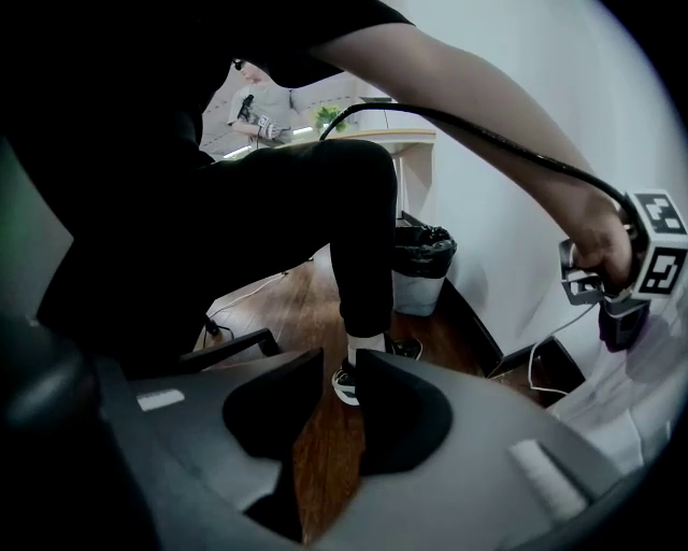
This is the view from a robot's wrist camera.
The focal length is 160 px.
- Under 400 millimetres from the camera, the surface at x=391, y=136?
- no
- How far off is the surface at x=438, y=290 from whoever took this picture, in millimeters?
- around 553 millimetres
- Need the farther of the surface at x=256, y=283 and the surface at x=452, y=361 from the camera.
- the surface at x=256, y=283
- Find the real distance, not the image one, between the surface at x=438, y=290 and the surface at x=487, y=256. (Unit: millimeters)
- around 216 millimetres
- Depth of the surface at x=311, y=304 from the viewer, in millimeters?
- around 790 millimetres
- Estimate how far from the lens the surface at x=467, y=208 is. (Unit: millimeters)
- around 438 millimetres
